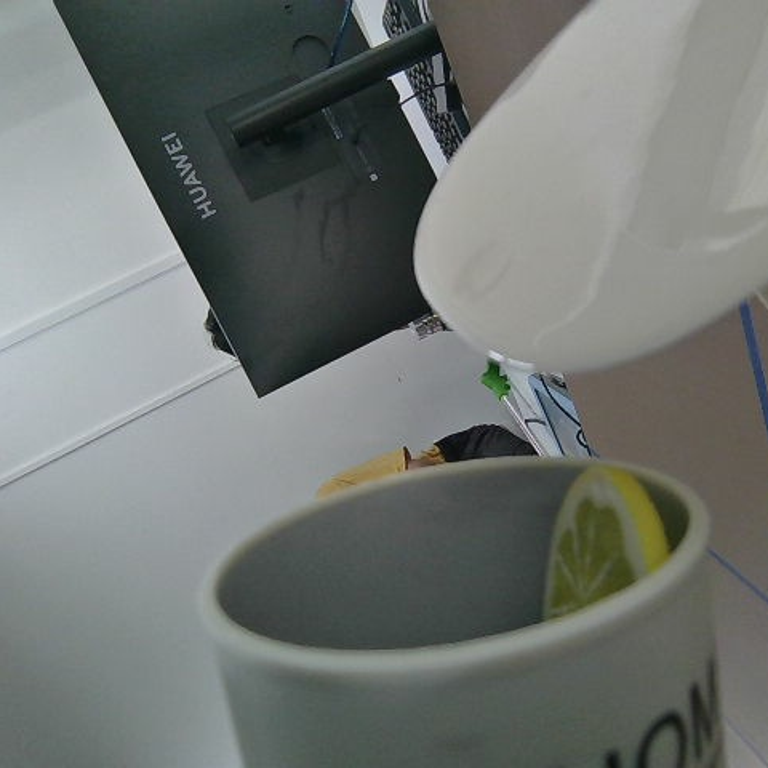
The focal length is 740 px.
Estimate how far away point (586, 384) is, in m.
0.873
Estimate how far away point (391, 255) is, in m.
0.906
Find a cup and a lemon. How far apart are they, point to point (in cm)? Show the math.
Cup: pixel (381, 639), depth ≈ 15.6 cm
Lemon: pixel (610, 543), depth ≈ 13.6 cm
Gap across the image ≈ 5.0 cm
Depth gap = 15.6 − 13.6 = 2.0 cm
Distance = √(gap across the image² + depth gap²) = √(5.0² + 2.0²) = 5.4 cm
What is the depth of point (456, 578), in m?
0.161
